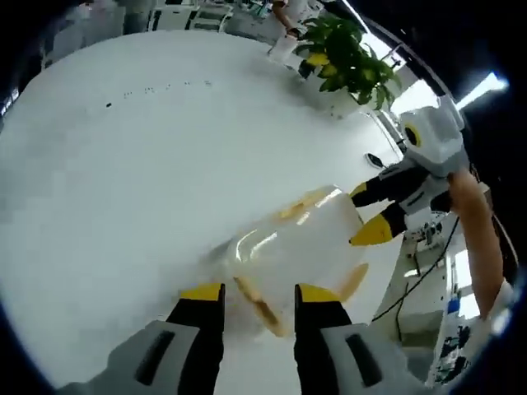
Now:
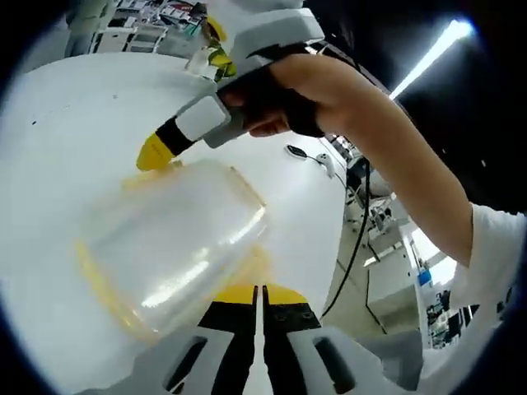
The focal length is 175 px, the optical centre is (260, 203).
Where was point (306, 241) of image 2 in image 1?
[376, 254]
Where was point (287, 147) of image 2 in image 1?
[368, 156]
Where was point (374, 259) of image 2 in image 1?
[415, 272]
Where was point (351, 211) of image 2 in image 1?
hidden
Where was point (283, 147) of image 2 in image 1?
[364, 155]
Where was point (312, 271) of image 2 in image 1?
[375, 282]
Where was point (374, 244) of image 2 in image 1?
[419, 257]
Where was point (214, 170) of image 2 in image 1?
[317, 181]
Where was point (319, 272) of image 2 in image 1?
[379, 283]
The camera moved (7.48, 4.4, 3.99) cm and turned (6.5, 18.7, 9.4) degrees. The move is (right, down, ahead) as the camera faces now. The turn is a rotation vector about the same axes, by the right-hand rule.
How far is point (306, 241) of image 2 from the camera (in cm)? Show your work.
Same point in image 1: (376, 254)
Lens distortion: too large to triangulate
Depth by eye ≈ 33.7 cm
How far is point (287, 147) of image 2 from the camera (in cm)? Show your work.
Same point in image 1: (368, 156)
Lens distortion: too large to triangulate
Depth by eye ≈ 58.0 cm
